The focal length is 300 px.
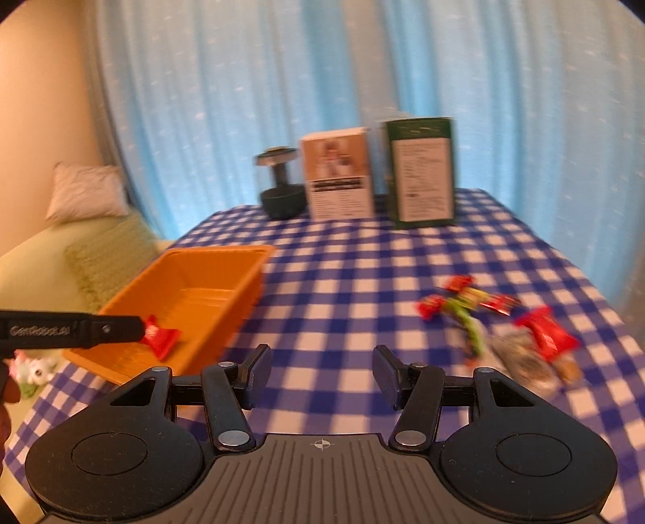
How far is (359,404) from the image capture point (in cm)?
25.2

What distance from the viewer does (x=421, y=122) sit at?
1.433ft

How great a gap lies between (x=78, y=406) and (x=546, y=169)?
3.608 ft

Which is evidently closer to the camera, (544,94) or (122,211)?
(544,94)

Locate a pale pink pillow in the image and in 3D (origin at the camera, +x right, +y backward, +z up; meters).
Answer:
(84,194), at (-1.110, -1.042, 0.395)

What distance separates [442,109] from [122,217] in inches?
54.66

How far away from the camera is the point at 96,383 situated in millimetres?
304

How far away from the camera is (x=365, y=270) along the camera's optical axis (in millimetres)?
442

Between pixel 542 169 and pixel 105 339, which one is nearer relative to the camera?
pixel 105 339

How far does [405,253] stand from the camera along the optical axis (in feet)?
1.515

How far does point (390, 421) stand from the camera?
0.232 metres

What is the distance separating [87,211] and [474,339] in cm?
150.1

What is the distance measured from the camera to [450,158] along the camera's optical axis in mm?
462

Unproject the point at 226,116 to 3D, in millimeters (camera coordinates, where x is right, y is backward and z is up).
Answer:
(-343, -926, 580)

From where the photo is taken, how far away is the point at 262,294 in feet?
1.426

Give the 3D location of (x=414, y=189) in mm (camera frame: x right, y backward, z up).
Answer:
(163, -501, 158)

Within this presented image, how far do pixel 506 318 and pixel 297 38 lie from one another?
89.2 cm

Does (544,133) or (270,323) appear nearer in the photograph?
(270,323)
